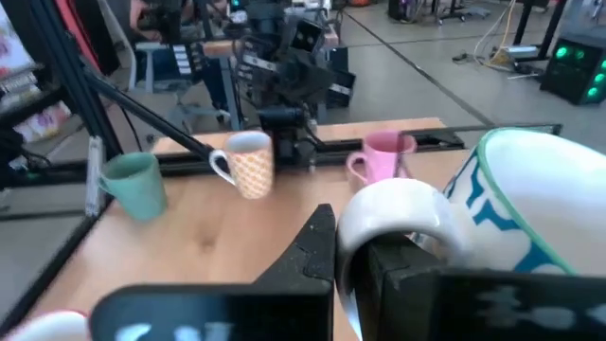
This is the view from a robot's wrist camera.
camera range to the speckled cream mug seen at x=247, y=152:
58 centimetres.
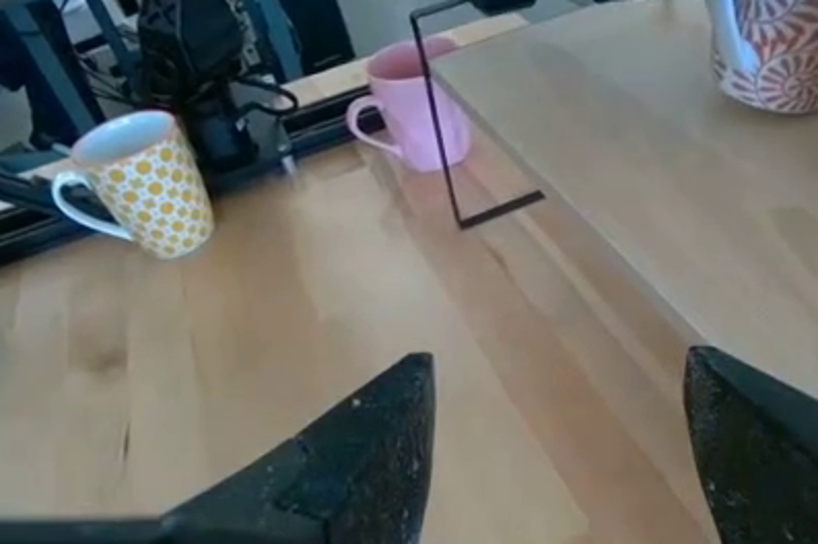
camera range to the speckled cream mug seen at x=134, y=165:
53 centimetres.
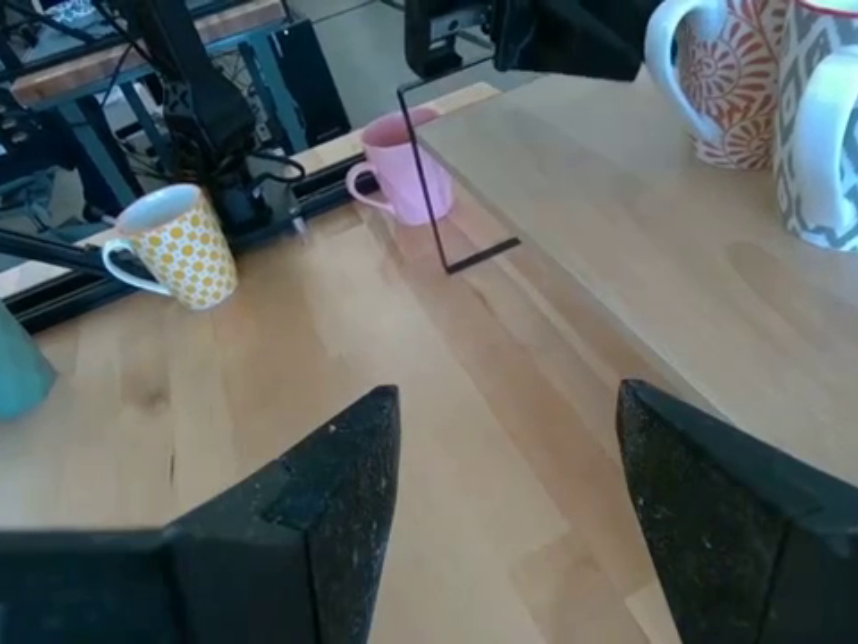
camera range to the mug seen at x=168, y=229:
54 centimetres.
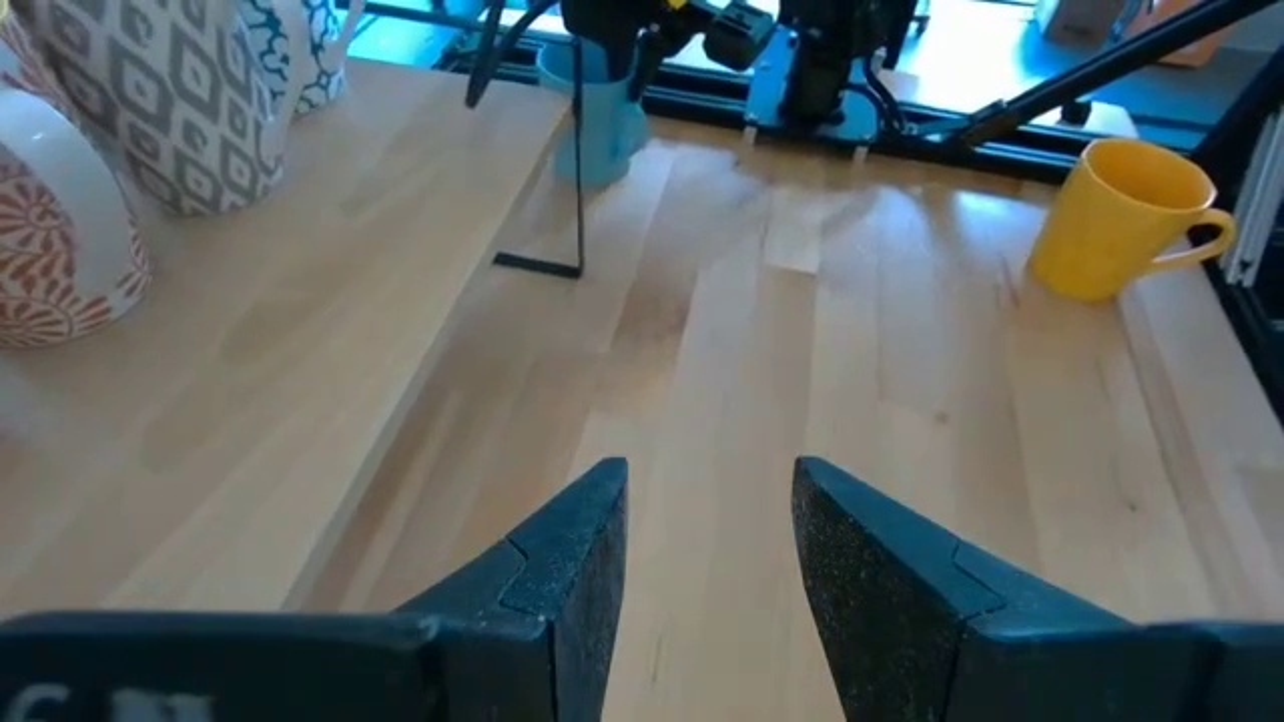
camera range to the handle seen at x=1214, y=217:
45 centimetres.
